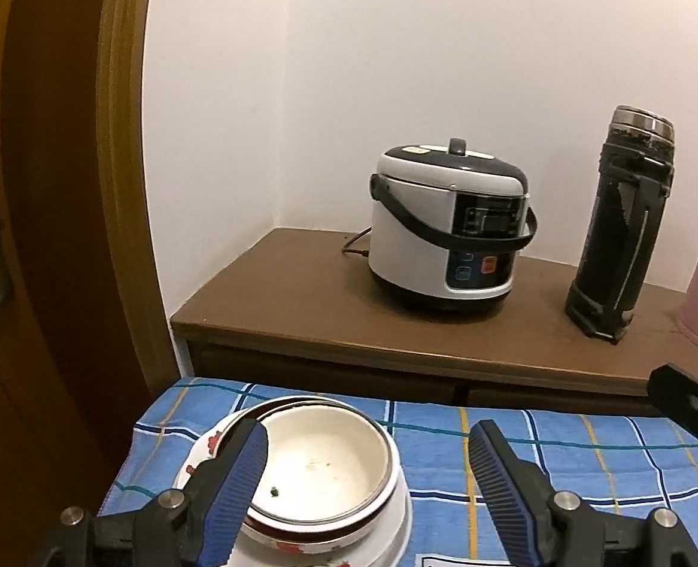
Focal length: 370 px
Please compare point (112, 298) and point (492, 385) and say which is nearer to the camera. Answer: point (112, 298)
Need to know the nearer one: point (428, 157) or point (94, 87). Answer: point (94, 87)
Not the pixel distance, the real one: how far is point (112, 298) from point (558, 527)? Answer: approximately 40.2cm
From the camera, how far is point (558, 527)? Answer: approximately 5.8cm
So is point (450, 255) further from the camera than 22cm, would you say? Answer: yes
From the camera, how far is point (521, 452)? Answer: approximately 30.4cm
